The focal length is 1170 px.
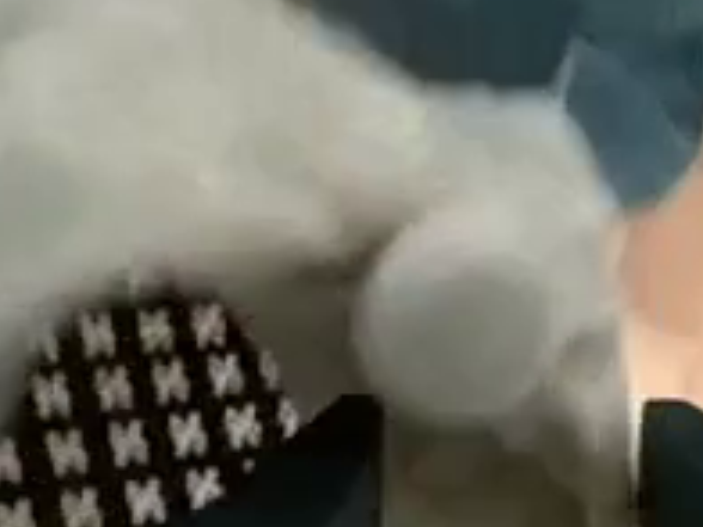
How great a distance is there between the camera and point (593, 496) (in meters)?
0.103

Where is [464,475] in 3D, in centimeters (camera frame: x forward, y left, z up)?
(10.2, -1.0, -1.9)

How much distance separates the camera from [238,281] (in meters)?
0.096

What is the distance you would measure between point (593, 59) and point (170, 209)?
1.690 ft

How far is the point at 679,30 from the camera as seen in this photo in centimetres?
62.4

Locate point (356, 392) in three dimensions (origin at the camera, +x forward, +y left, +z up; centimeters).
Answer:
(10.3, -0.1, -1.1)

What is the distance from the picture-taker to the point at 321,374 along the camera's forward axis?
0.104 metres

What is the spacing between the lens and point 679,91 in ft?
1.992

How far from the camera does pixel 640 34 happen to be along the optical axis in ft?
1.991

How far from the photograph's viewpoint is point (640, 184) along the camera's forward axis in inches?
22.46

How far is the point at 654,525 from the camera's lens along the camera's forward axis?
94mm

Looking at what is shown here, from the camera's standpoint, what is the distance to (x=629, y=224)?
1.845ft

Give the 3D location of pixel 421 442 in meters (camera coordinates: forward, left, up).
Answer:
(0.100, -0.006, -0.015)
